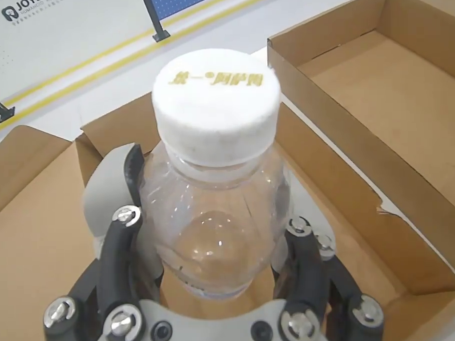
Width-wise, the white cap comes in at 35 millimetres.
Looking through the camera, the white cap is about 66 millimetres away.
